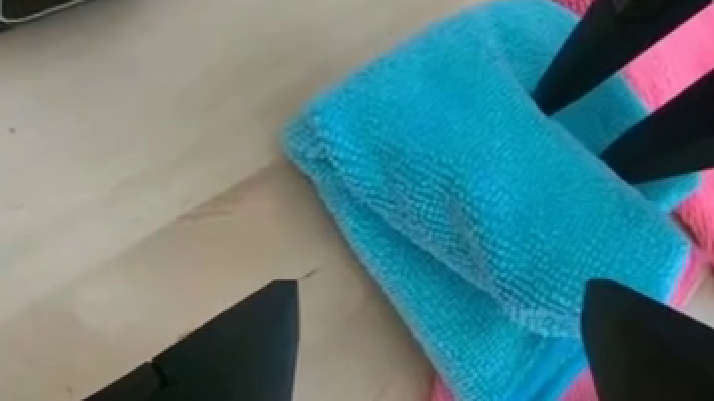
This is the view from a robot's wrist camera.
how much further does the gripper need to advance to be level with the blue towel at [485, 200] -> 4.7 centimeters
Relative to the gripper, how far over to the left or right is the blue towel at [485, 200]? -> right 1.1 centimeters
